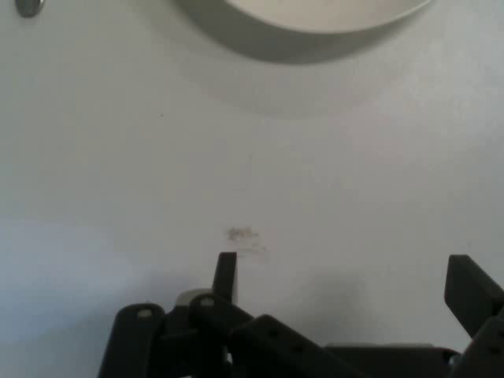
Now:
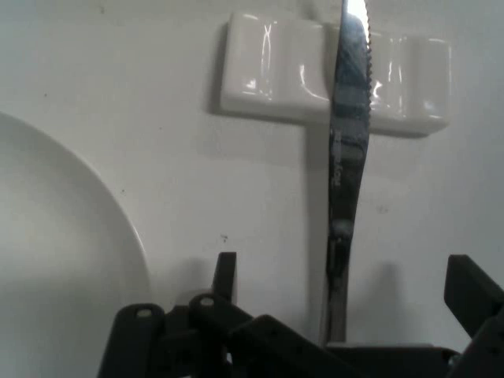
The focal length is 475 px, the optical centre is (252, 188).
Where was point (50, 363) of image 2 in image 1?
out of view
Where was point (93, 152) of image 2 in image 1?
out of view
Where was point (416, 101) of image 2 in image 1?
out of view
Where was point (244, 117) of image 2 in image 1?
out of view
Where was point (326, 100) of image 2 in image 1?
out of view
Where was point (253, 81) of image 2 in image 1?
out of view
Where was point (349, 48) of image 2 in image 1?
out of view
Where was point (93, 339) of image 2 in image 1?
out of view
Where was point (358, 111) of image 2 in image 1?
out of view
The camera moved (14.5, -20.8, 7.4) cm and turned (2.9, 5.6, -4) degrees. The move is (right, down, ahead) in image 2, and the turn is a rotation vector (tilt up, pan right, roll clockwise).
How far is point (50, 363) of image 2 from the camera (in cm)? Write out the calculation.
Match in image 1: out of view, so can't triangulate
Depth by eye: about 20.9 cm
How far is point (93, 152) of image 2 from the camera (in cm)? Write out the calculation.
Match in image 1: out of view, so can't triangulate
Depth by eye: about 22.1 cm
